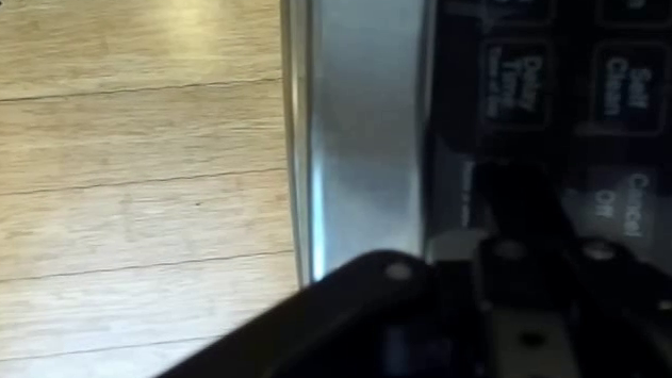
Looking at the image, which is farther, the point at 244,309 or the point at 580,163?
the point at 244,309

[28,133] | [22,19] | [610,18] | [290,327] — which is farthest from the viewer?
[28,133]

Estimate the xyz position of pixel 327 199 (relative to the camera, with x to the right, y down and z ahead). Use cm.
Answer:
(-0.2, 0.2, 17.7)

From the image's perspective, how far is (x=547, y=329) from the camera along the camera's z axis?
0.327 feet

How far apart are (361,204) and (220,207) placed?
40.32 inches

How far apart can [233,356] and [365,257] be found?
2.9 cm

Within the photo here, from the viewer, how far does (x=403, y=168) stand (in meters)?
0.168

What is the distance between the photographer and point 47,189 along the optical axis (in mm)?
1141

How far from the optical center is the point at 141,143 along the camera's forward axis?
3.684 feet

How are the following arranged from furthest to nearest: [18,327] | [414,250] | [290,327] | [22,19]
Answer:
[18,327], [22,19], [414,250], [290,327]

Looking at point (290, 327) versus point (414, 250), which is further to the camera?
point (414, 250)

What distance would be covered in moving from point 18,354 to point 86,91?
1.497ft

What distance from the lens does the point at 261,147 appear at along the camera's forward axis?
114.7 cm

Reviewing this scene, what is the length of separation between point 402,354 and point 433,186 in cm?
5.4

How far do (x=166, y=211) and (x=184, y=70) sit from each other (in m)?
0.223

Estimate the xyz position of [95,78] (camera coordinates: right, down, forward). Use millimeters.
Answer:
(-329, -153, 1073)

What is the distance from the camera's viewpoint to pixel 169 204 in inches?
46.13

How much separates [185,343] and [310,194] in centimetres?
115.5

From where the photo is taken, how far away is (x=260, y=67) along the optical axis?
3.577 feet

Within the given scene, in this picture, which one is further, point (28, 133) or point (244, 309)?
point (244, 309)

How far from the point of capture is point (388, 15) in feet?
0.508

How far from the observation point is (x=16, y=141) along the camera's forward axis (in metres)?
1.104

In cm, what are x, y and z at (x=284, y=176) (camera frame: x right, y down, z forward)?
(-7.6, -2.0, 117.3)
